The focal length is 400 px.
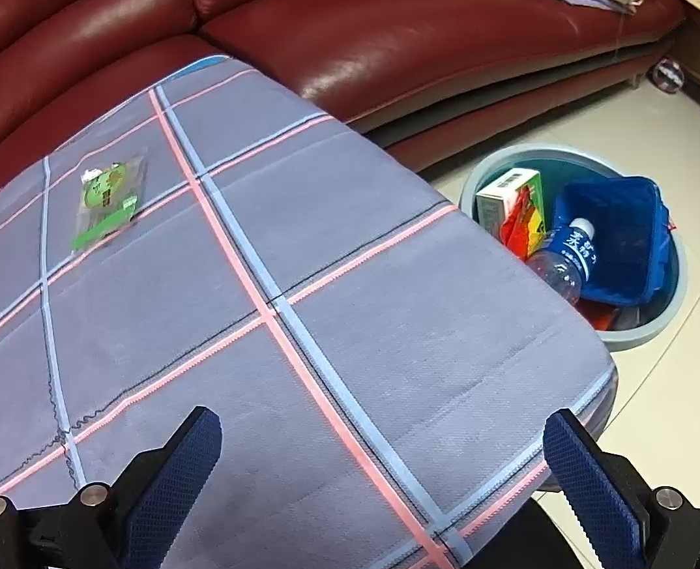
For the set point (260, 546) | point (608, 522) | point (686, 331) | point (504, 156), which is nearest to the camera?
point (608, 522)

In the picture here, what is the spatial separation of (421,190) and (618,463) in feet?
0.776

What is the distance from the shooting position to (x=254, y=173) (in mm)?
309

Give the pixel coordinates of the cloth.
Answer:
[262,349]

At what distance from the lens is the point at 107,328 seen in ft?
0.804

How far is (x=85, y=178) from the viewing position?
0.318m

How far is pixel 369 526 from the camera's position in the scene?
0.167m

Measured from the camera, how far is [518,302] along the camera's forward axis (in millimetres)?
225

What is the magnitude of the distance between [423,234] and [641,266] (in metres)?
0.228

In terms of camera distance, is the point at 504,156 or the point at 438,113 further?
the point at 438,113

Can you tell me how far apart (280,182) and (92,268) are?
6.68 inches

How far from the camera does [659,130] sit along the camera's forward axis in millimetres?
1059

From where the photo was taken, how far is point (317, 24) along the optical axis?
24.97 inches

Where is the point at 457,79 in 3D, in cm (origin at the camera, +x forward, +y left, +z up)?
(63.7, -18.7, 37.3)

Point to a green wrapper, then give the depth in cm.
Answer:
[108,198], 28.9 cm

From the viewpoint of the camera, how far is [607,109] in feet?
3.671

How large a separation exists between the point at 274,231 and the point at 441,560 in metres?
0.226

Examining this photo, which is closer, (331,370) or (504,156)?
(331,370)

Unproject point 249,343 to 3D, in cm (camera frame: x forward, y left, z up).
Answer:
(22.8, 5.9, -3.4)
